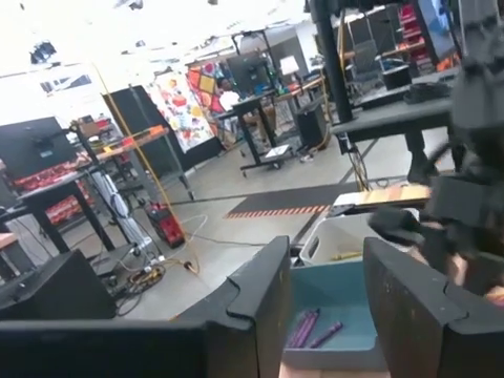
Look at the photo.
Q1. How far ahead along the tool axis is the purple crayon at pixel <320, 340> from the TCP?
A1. Around 295 mm to go.

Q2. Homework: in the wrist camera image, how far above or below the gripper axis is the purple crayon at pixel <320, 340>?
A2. Around 318 mm down, I think.

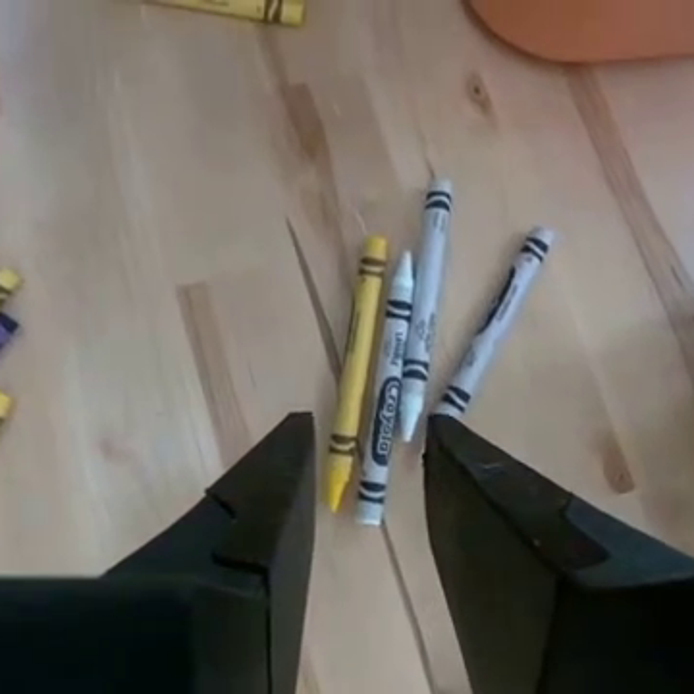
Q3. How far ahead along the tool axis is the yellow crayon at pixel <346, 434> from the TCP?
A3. Around 84 mm to go.

